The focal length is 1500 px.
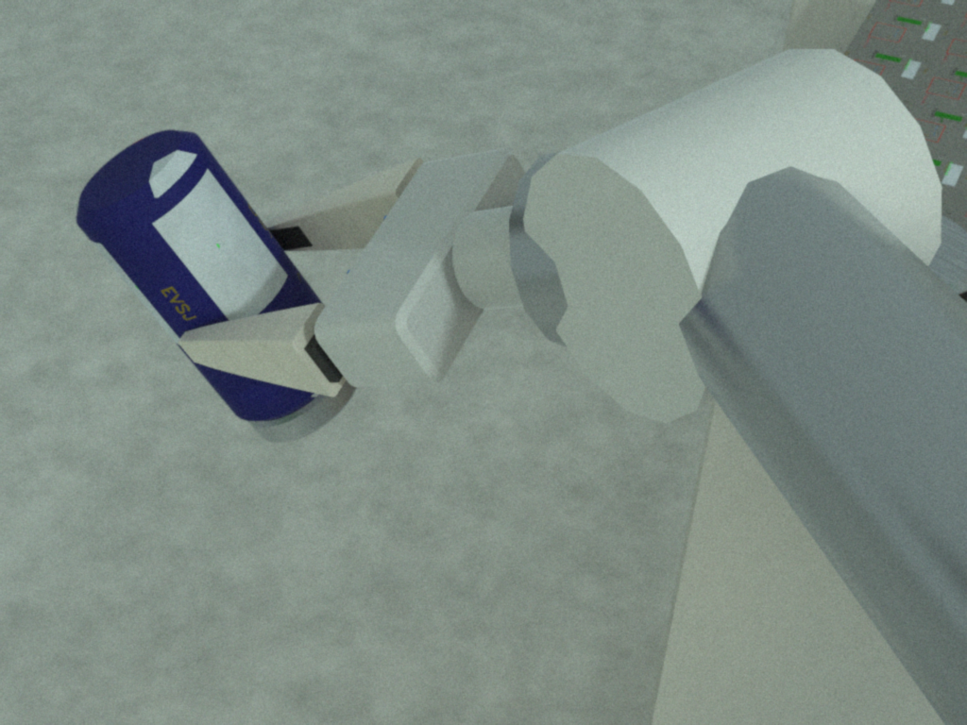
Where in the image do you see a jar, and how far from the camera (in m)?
[201, 264], 0.657 m

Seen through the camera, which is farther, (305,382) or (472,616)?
(472,616)

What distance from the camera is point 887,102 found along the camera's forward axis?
513 millimetres

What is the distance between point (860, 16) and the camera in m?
1.108

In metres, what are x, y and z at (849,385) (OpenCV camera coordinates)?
(0.097, 0.006, 0.398)

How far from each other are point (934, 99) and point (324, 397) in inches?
17.74

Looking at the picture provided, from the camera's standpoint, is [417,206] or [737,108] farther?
[417,206]

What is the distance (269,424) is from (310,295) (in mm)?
66

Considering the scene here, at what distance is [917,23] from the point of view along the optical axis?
0.992m

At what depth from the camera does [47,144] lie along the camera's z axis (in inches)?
102.94

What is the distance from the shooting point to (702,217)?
1.551 ft

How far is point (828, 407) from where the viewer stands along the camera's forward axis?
15.83 inches

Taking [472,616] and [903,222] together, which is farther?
[472,616]

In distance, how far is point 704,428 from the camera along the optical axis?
2.066 metres

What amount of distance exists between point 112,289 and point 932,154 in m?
1.664

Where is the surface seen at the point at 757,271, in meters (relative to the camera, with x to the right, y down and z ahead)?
(0.082, -0.027, 0.450)

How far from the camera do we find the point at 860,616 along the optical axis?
0.703 metres

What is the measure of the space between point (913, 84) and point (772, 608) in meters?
0.393
